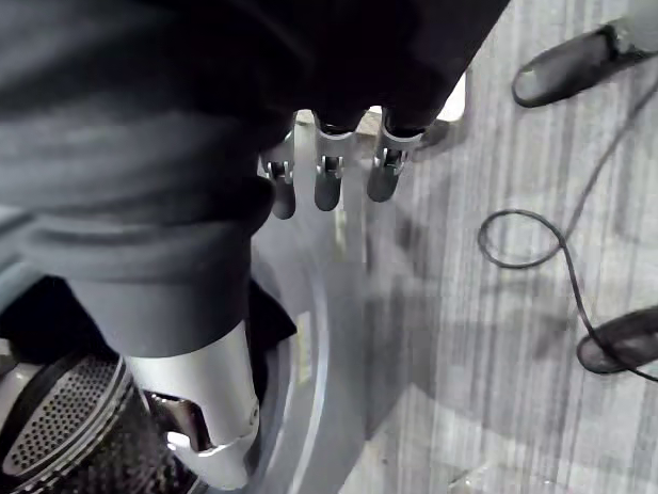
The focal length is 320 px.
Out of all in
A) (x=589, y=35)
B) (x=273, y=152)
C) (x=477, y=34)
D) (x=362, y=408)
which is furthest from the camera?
(x=362, y=408)

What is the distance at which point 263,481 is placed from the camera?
0.353m

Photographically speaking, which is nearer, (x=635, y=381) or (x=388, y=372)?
(x=635, y=381)

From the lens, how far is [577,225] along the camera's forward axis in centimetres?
48.9

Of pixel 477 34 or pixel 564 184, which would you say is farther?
pixel 564 184

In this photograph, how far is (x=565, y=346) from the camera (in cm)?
50.0

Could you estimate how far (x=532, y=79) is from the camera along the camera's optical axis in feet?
1.612

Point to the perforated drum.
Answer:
(62, 436)

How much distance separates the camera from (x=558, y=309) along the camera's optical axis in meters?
0.504

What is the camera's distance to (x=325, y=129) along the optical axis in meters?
0.143

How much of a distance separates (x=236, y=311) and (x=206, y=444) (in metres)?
0.034

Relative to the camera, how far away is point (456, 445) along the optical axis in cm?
57.3

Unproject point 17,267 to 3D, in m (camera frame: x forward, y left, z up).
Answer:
(0.163, 0.164, -0.011)

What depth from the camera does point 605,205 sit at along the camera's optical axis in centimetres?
47.4

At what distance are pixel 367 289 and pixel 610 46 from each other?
490 mm

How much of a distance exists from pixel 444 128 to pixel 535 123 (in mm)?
132

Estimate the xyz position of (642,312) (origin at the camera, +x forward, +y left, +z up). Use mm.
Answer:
(459, -441, -92)

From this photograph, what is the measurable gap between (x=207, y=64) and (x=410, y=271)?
0.587 metres
